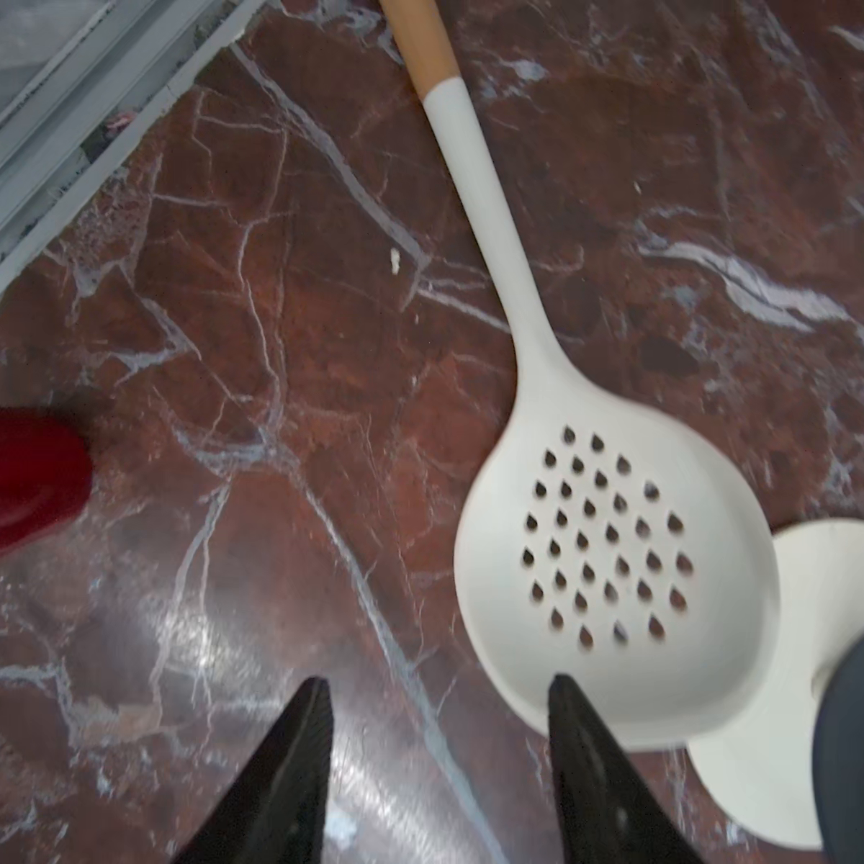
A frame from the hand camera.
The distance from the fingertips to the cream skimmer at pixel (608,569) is 4 inches.
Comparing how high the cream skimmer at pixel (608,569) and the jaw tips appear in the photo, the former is higher.
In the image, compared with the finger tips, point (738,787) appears lower.
